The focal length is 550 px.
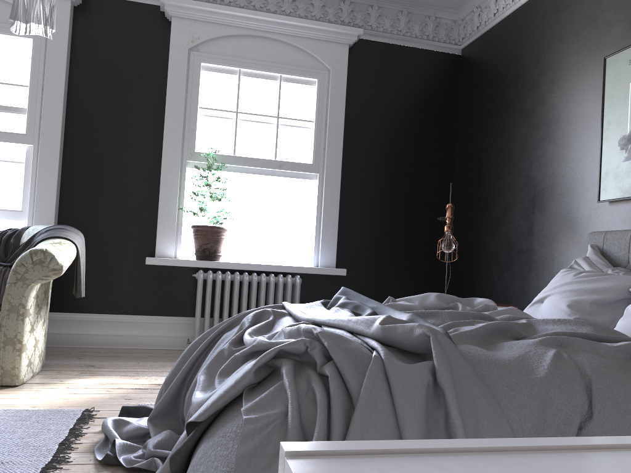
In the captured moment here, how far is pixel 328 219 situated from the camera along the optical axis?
18.9 feet

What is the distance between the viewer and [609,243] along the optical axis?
3707 mm

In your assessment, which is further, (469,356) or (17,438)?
(17,438)

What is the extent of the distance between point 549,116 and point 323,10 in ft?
8.80

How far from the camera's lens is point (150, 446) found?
2431 mm

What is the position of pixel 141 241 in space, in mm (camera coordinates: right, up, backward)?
(-1739, 57, -5459)

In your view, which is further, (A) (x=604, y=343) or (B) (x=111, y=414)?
(B) (x=111, y=414)

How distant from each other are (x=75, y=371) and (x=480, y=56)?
197 inches

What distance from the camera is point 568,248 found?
434 cm

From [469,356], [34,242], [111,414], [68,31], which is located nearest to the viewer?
[469,356]

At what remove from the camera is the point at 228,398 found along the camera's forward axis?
1.75 meters

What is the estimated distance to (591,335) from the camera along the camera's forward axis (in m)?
2.39

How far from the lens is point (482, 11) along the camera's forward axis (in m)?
5.84

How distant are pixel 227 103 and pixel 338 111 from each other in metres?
1.17

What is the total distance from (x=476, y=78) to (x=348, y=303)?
13.6ft

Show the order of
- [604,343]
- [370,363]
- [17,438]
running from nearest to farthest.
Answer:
[370,363]
[604,343]
[17,438]

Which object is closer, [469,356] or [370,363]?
[370,363]

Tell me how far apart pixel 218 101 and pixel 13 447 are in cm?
390

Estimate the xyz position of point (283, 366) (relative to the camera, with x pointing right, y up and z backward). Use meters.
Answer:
(-0.10, -0.37, -1.71)

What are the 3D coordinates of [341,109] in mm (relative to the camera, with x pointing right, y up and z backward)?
(279, 1467, -5828)

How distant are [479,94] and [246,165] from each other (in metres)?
2.60

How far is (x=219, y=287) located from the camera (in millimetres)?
5249

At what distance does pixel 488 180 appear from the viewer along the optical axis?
18.2 ft
